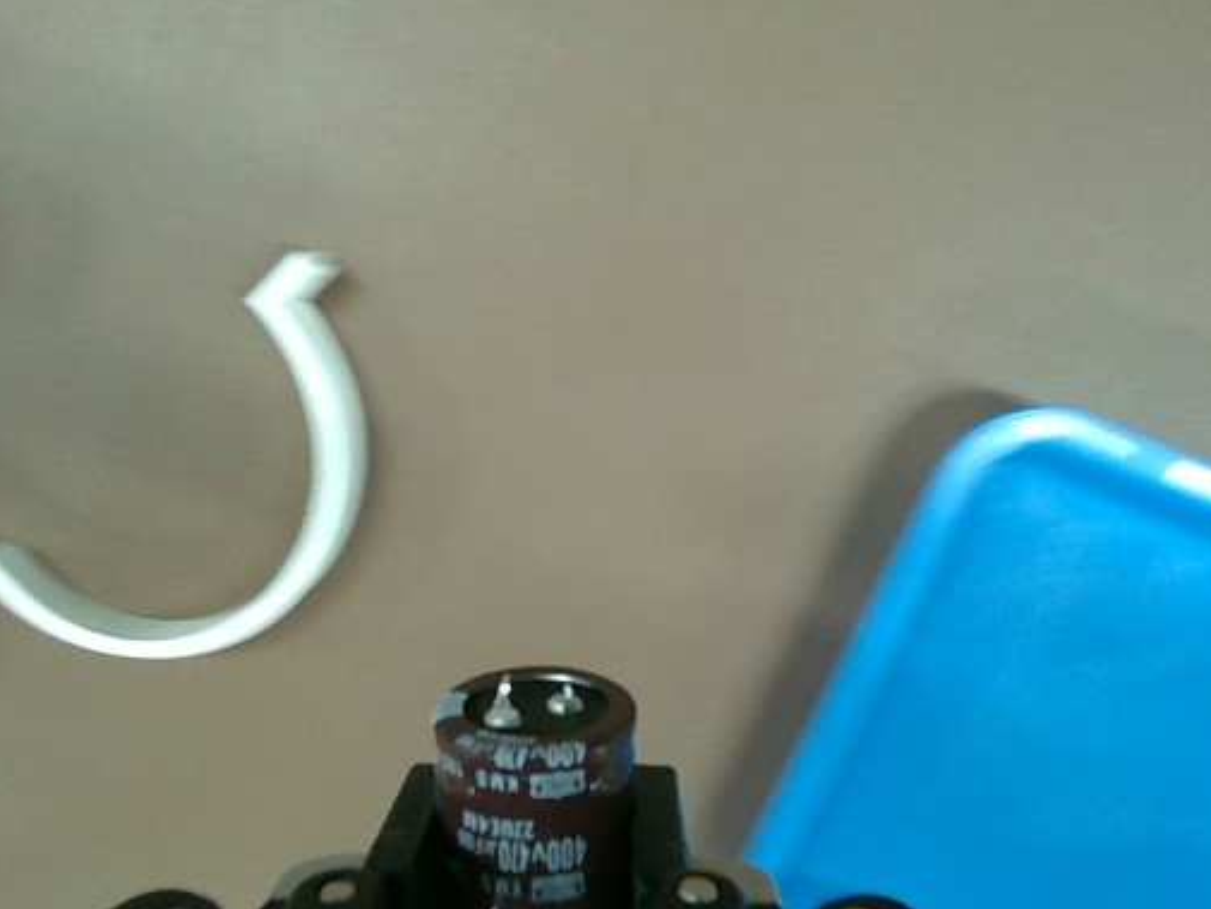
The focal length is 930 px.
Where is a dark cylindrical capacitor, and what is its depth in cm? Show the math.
Pixel: (533, 771)
Edges: (452, 847), (627, 847)
Apparent size = 627 − 452 = 175 px
Actual size ≈ 2.4 cm
Depth = focal length × actual size / apparent size = 930 × 2.4 / 175 = 12.8 cm
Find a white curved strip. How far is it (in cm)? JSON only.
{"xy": [1, 572], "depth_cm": 35.2}
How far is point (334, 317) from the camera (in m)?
0.347
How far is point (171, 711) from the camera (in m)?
0.385
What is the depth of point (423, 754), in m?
0.385
